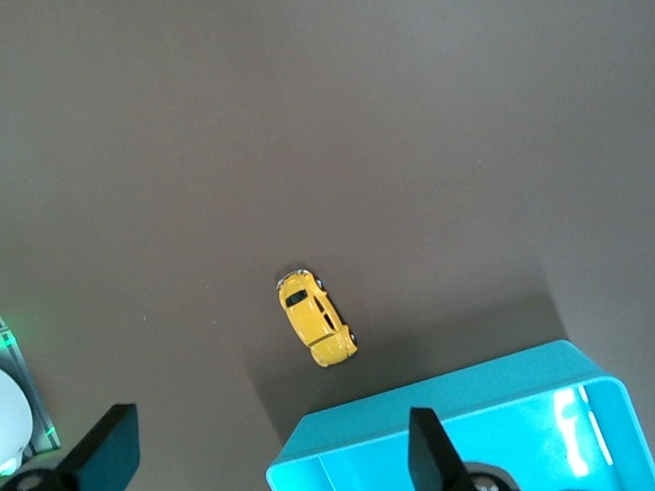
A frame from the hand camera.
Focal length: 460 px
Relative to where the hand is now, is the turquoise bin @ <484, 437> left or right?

Horizontally, the turquoise bin @ <484, 437> is offset from the gripper to the right.

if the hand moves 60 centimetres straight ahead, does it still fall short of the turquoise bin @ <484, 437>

nope

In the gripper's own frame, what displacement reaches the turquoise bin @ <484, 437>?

Measured from the fingertips in gripper coordinates, the turquoise bin @ <484, 437> lies 20.2 centimetres right, 17.8 centimetres down and 30.5 centimetres forward.

